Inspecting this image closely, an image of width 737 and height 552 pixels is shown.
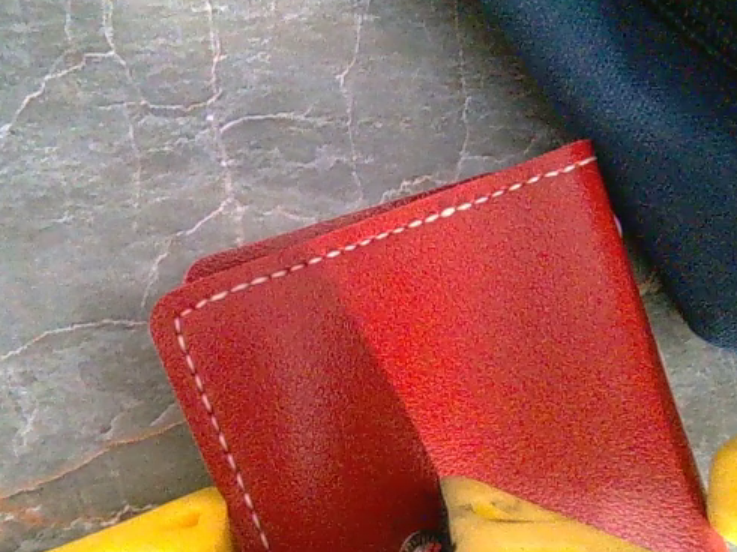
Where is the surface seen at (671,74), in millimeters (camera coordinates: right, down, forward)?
(50, -33, 100)

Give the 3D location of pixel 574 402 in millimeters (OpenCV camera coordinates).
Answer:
(33, 21, 96)

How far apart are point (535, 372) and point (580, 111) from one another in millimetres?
46

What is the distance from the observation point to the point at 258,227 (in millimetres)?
97

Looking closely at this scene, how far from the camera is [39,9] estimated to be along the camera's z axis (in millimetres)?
90

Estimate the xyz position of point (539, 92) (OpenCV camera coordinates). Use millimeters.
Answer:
(33, -35, 116)

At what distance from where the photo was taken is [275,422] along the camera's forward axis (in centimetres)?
8.1

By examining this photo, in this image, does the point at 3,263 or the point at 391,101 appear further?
the point at 391,101

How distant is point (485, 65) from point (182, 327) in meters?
0.074

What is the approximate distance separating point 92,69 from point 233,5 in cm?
2.6

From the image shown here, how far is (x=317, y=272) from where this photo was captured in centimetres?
8.6

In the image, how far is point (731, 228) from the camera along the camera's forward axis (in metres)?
0.101

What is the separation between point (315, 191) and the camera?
10.1 cm

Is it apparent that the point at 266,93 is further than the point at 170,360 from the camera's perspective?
Yes

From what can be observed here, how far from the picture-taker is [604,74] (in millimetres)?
101

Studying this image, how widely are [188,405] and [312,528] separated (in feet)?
0.081

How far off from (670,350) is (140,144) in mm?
107

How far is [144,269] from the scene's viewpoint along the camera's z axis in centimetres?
9.1

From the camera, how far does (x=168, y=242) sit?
0.304 ft

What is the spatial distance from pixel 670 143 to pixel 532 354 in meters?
0.042

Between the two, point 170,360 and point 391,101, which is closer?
point 170,360
